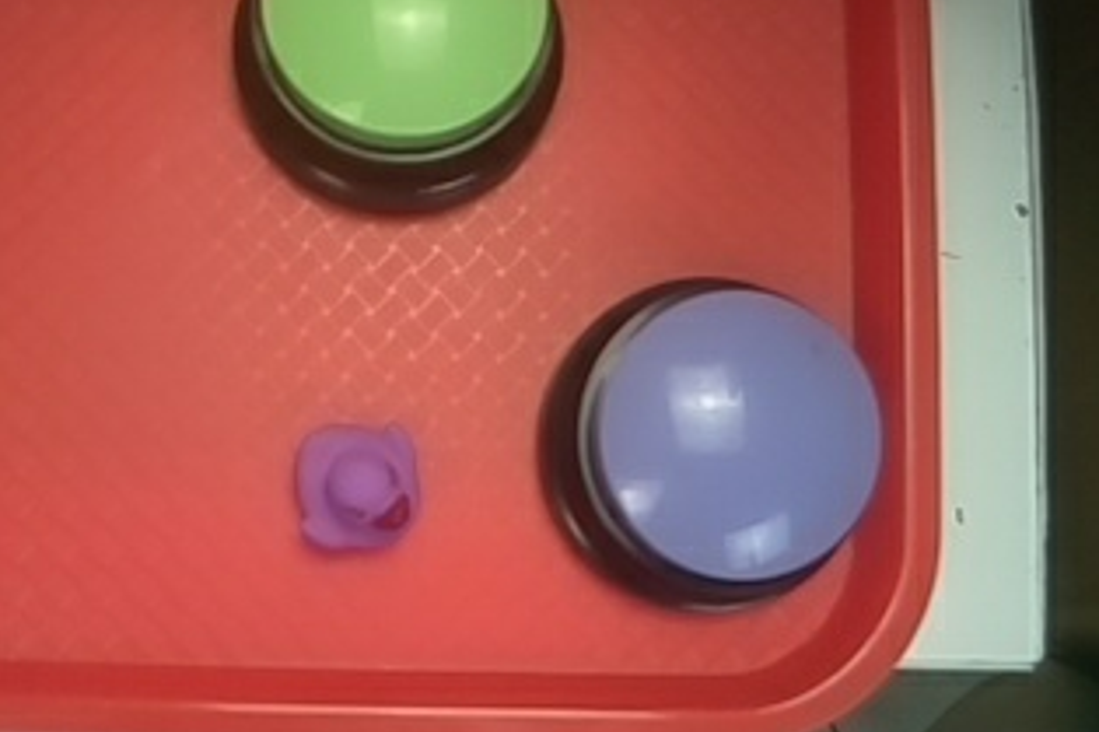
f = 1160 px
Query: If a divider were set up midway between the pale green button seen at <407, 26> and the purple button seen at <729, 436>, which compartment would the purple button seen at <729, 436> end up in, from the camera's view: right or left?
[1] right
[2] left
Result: 1
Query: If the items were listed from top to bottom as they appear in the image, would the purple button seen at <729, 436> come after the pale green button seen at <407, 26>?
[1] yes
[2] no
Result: 1
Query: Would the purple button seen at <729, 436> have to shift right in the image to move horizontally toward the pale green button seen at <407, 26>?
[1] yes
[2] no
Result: 2
